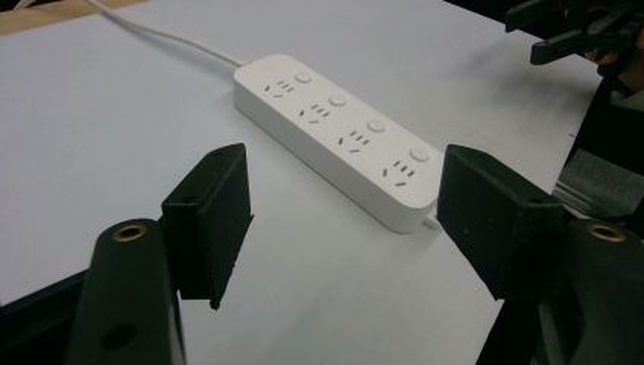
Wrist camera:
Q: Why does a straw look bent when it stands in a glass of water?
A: Light changes direction as it passes between water and air, which is called refraction.
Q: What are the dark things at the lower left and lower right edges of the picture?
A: The gripper's jaws
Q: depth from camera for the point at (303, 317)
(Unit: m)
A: 0.193 meters
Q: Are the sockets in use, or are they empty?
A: All empty
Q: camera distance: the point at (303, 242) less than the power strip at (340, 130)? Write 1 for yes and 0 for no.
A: 1
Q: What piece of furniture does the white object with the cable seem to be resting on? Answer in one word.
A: Table
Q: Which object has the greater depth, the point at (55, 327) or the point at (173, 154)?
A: The point at (173, 154)
